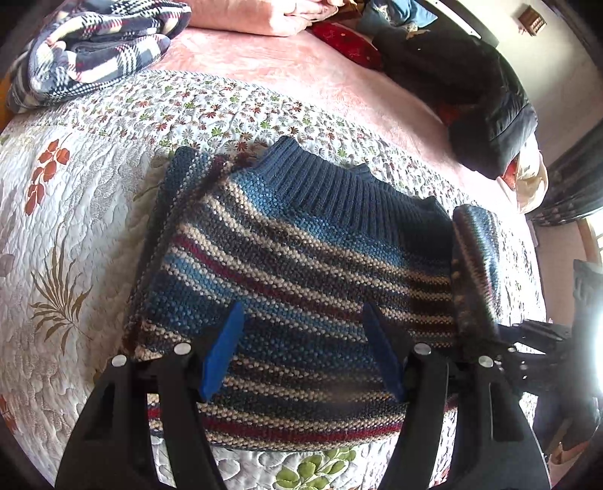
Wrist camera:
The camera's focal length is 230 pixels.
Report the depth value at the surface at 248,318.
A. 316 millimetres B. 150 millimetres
B.
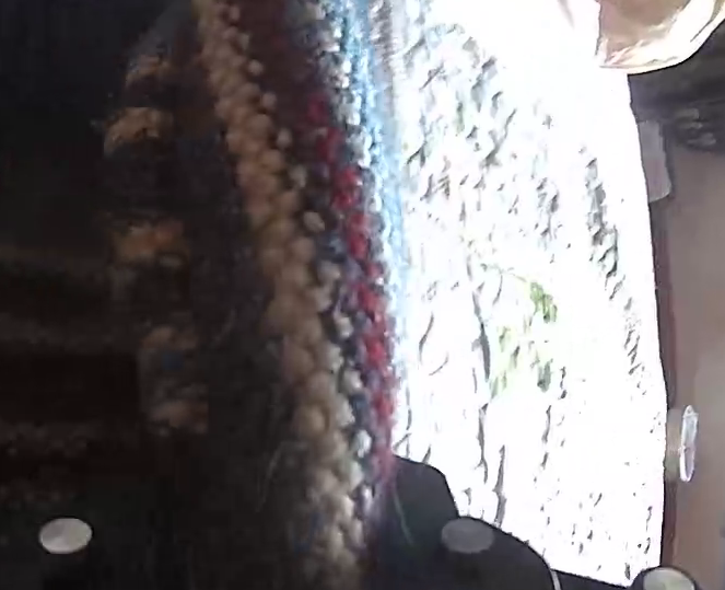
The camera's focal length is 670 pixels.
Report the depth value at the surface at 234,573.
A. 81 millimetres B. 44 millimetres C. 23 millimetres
A.
